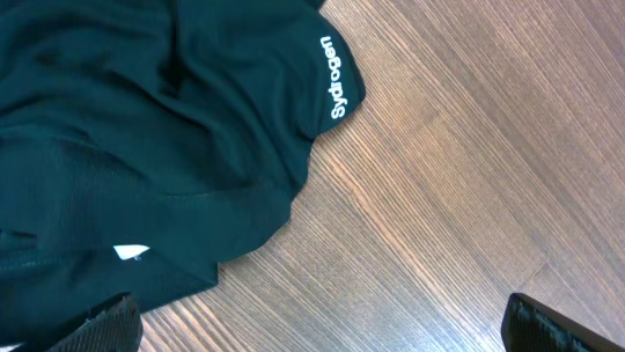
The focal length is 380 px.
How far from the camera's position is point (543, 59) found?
0.32m

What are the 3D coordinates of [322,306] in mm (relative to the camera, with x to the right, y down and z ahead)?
(7, 94, 269)

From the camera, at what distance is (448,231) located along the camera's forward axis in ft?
0.96

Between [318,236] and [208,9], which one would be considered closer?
[208,9]

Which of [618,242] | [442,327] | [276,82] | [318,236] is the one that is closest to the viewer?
[276,82]

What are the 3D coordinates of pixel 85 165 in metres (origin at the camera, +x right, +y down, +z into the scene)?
(-0.114, -0.005, 0.192)

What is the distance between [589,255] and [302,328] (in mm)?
265

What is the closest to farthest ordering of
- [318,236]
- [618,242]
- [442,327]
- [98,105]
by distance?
[98,105]
[318,236]
[442,327]
[618,242]

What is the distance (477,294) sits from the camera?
298 millimetres

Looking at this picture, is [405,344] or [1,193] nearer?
[1,193]

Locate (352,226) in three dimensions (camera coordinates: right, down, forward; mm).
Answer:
(29, 37, 274)

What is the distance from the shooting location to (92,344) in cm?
7.7

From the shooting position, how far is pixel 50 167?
19.2cm

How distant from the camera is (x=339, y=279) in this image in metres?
0.27

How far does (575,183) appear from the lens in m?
0.32

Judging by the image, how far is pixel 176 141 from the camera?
197 mm

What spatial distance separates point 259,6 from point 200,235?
0.13 meters

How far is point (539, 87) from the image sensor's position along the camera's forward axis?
31.4 cm

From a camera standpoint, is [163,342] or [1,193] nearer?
[1,193]

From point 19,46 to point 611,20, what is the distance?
0.45m

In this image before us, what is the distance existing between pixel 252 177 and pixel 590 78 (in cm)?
31.5

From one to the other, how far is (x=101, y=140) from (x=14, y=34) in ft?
0.25

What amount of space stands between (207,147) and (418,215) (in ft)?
0.54
